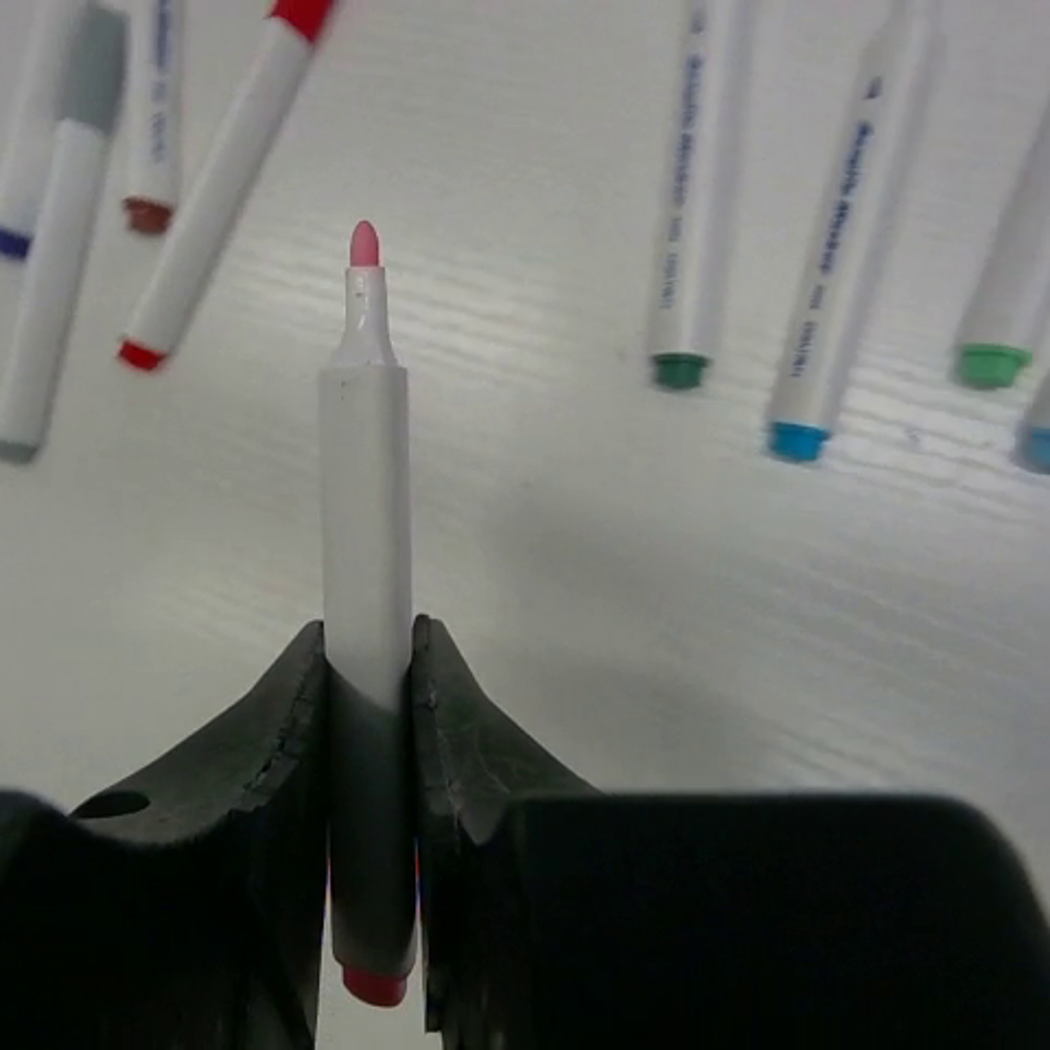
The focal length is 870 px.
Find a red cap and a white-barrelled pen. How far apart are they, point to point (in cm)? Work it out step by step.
Red cap: at (386, 994), depth ≈ 11.8 cm
White-barrelled pen: at (366, 504), depth ≈ 11.9 cm
Offset in the image plane ≈ 6.8 cm
Depth offset = 11.9 − 11.8 = 0.1 cm
Distance = √(offset in the image plane² + depth offset²) = √(6.8² + 0.1²) = 6.8 cm
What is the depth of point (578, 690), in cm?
21.1
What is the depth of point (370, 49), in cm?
21.3
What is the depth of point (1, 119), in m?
0.239
